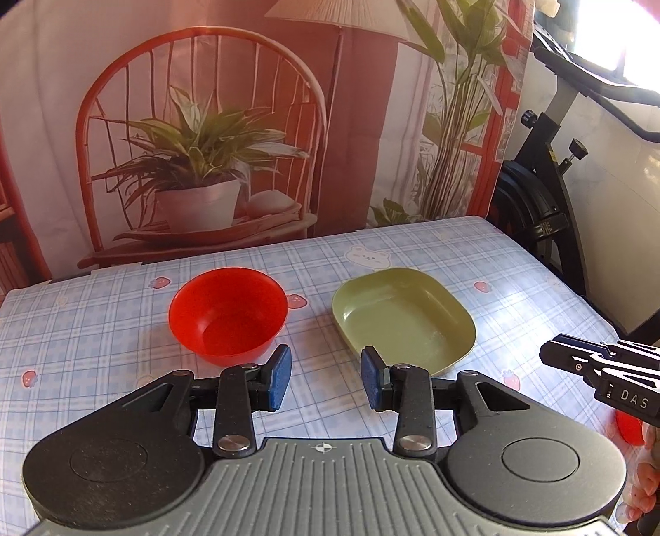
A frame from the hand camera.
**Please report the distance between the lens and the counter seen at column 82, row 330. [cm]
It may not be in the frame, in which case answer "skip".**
26.2 cm

